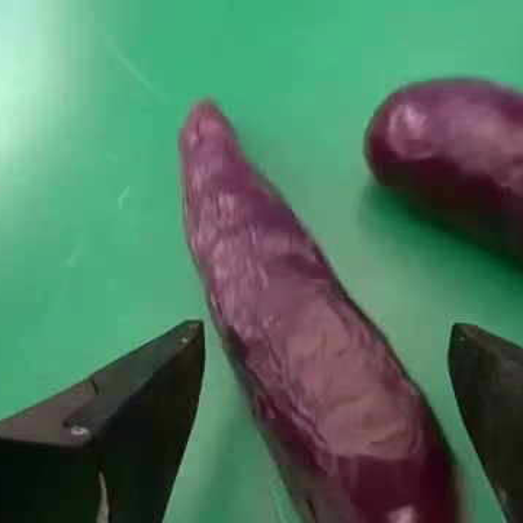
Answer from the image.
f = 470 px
- gripper-frame vertical shift to the dark purple eggplant at (347, 423) (inches): 0.1 down
